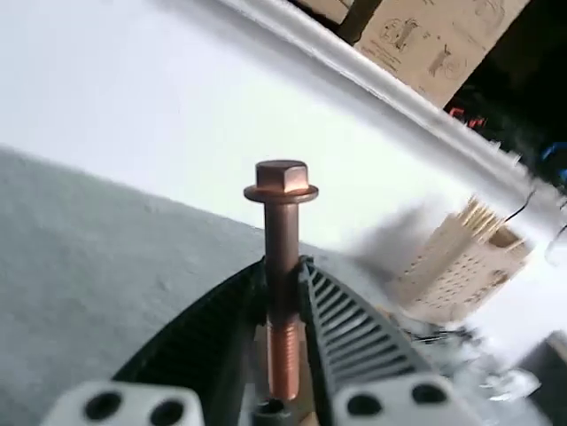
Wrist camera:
Prompt: For this image, determine the depth of pixel (547, 209).
Options: 76.5 centimeters | 49.2 centimeters
Response: 76.5 centimeters

Prompt: For this image, determine the depth of pixel (34, 300).
Options: 29.5 centimeters | 55.3 centimeters
Response: 29.5 centimeters

Prompt: For this image, determine the depth of pixel (377, 264).
Options: 38.5 centimeters | 71.4 centimeters | 11.2 centimeters | 20.8 centimeters
Response: 71.4 centimeters

Prompt: For this image, determine the depth of pixel (519, 243).
Options: 70.2 centimeters | 33.6 centimeters | 16.1 centimeters
Response: 70.2 centimeters

Prompt: For this image, determine the depth of pixel (345, 114).
Options: 103.9 centimeters | 204.7 centimeters | 52.8 centimeters
Response: 52.8 centimeters

Prompt: For this image, determine the depth of pixel (213, 295).
Options: 22.7 centimeters | 11.2 centimeters
Response: 11.2 centimeters

